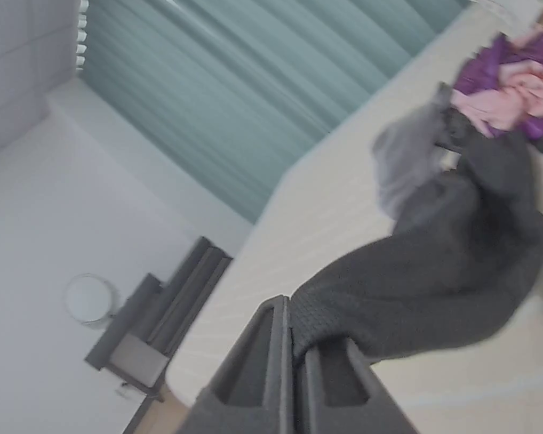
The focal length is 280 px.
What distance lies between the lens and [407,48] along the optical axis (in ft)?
4.13

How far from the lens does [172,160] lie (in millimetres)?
2996

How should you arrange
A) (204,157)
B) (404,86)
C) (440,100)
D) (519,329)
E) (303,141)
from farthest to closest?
(204,157)
(303,141)
(404,86)
(440,100)
(519,329)

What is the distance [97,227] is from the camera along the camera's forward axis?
2.73 meters

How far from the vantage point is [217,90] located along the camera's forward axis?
2.04 metres

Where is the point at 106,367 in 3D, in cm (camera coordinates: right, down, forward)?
(-146.5, 141.0, 221.5)

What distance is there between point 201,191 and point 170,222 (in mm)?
493

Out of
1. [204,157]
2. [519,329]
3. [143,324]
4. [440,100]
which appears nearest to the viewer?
[519,329]

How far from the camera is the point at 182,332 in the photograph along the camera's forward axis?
2517 millimetres

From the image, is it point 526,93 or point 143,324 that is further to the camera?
point 143,324

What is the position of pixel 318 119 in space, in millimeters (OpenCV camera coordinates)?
(335, -692, 1872)

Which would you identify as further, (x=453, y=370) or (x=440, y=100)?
(x=440, y=100)

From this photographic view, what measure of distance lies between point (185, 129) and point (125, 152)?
817 mm

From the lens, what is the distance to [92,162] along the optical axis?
2.87 metres

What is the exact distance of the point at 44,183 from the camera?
2.55m

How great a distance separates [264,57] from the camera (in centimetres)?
166.1

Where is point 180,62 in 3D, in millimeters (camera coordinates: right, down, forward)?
(-764, -1222, 1961)

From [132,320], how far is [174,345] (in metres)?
0.44

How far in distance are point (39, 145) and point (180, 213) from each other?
6.216 feet

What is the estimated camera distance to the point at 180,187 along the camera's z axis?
2.97 m

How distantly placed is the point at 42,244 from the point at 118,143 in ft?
4.38

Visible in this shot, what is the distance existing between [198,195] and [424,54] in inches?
103.16
